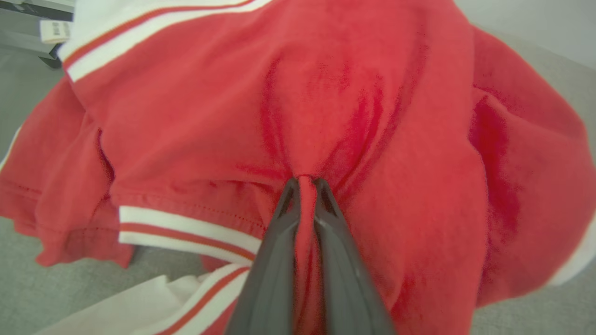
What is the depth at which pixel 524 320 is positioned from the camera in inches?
4.72

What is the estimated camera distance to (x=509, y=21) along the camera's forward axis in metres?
0.338

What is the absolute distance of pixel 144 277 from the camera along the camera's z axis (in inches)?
4.61

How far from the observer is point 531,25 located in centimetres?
33.3

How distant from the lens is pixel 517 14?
32.7 centimetres
